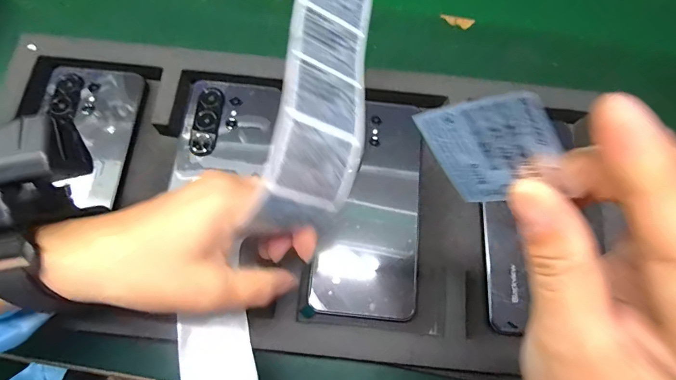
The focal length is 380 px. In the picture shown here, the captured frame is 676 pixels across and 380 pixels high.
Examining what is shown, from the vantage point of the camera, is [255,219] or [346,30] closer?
[255,219]

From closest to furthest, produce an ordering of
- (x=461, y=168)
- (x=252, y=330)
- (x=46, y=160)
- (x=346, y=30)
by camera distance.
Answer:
(x=461, y=168)
(x=46, y=160)
(x=346, y=30)
(x=252, y=330)

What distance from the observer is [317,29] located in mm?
209

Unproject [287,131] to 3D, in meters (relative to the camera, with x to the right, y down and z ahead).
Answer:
(-0.023, -0.027, 0.177)

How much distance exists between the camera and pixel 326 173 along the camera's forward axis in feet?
0.63

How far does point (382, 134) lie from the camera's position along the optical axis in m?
0.31

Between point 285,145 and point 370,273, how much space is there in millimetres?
144

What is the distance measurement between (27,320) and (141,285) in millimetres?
93

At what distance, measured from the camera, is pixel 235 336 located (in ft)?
0.81

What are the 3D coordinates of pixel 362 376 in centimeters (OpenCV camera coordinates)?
(1.9, 14.9, 30.4)

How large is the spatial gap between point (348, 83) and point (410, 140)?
115mm

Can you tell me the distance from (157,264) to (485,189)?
144mm

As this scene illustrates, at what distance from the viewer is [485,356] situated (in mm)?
252

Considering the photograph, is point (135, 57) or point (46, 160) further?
point (135, 57)

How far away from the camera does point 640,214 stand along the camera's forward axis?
0.300ft

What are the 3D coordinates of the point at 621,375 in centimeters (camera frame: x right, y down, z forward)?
(8.0, 5.2, 10.7)

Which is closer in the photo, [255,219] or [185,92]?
[255,219]

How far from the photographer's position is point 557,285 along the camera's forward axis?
0.367 feet

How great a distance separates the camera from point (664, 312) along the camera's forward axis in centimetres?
9.5

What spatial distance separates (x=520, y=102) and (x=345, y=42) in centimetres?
14.6

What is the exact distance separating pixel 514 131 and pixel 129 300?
17.3cm

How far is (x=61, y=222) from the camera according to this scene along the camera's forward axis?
7.38 inches

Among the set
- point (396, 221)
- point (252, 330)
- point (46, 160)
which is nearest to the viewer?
point (46, 160)
